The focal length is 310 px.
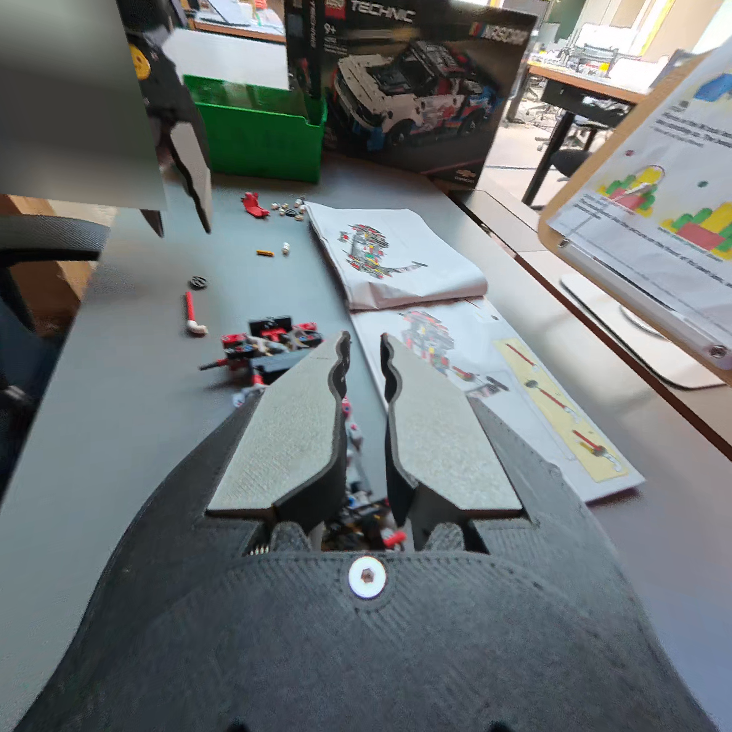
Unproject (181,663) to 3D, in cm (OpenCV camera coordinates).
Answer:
(-2.5, 4.0, 4.1)

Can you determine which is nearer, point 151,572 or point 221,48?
point 151,572

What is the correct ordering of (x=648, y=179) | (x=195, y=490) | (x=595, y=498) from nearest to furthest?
(x=195, y=490) < (x=595, y=498) < (x=648, y=179)

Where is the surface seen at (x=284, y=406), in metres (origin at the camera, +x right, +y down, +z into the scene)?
(-0.024, 0.012, 0.091)

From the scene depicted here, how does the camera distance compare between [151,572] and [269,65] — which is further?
[269,65]

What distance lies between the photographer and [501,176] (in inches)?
119.00

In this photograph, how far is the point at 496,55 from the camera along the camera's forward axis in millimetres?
548

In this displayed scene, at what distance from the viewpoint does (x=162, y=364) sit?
0.283m

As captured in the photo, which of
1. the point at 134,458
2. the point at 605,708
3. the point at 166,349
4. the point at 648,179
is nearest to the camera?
the point at 605,708

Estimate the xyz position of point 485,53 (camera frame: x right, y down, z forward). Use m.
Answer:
(0.215, -0.560, 0.551)

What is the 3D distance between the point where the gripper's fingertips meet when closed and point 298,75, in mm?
778

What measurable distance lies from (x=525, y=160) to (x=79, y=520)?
14.949ft

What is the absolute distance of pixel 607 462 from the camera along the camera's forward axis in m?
0.269

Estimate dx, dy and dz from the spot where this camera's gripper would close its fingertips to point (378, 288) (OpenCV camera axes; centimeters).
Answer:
(1.5, -7.9, 21.2)

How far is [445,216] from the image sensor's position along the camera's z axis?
57.9cm

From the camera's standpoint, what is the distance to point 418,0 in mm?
529

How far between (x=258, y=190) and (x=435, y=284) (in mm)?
381

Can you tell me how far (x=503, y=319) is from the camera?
0.385m

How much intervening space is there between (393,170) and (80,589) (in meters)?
0.819

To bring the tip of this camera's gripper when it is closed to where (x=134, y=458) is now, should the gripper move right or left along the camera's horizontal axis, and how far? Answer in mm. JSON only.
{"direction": "left", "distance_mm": 170}

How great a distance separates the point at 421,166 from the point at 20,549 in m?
0.838

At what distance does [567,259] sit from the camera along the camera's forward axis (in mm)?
392

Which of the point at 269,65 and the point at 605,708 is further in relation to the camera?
the point at 269,65

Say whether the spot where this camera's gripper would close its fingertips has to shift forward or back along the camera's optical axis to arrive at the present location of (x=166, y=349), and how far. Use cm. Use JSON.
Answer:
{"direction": "forward", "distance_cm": 14.1}

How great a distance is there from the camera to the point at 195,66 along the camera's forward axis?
2.795ft

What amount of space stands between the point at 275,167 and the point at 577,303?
1.851ft

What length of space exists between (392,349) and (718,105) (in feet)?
1.549
